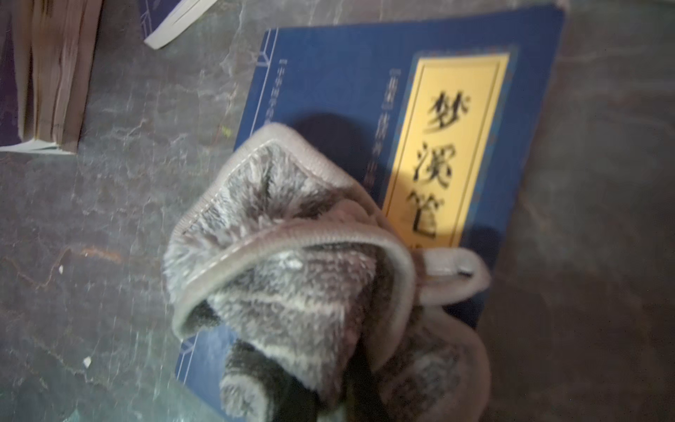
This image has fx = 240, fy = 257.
(1) In the wrist camera image, which vertical direction is the grey striped fluffy cloth near [289, 261] from the dark blue book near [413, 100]? Reply with down or up.
Solution: down
(2) To end up at the dark blue book, should the grey striped fluffy cloth near [289, 261] be nudged left or right?
Solution: right
(3) In the photo, does the grey striped fluffy cloth near [289, 261] lie right or left of the yellow title label?
Solution: left
(4) In this photo, which way must the yellow title label travel vertically to reach the grey striped fluffy cloth near [289, 261]: up or down?
Solution: down
(5) I need to know whether the yellow title label is narrow enough for fingers that open to 0.06 m. Is it? True or false?
Solution: true
(6) would the dark blue book travel farther from the camera or closer to it on its way to the grey striped fluffy cloth near [289, 261]?
Solution: closer
